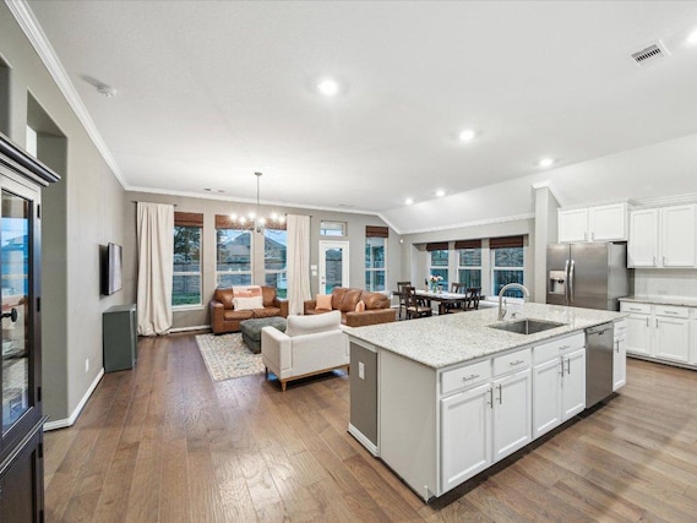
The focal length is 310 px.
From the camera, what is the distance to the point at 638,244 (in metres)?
4.51

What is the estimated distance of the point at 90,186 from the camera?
353 centimetres

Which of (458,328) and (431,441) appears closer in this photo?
(431,441)

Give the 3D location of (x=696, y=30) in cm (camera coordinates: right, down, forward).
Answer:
(221, -147, 186)

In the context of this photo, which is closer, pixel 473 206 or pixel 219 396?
pixel 219 396

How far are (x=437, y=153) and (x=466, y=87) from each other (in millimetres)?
1638

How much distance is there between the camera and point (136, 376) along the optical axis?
13.3 ft

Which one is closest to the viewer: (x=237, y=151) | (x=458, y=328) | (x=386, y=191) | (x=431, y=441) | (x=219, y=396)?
(x=431, y=441)

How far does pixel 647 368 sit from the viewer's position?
13.3 ft

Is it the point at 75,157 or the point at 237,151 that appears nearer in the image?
the point at 75,157

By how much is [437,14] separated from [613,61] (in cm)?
146

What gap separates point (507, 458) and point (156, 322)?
6353mm

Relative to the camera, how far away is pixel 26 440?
133 cm

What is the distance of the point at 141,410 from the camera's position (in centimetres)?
313

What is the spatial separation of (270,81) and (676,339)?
586 centimetres

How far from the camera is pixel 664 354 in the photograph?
4104 mm

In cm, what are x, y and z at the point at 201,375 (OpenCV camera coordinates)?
(-190, 148, 408)

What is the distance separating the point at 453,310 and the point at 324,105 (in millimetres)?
5505

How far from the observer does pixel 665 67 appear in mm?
2236

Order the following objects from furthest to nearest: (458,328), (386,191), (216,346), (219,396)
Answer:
(386,191)
(216,346)
(219,396)
(458,328)

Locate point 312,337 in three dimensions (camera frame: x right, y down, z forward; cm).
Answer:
(-42, 91, 371)

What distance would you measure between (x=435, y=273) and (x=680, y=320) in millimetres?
5391

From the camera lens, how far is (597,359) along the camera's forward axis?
2.88 metres
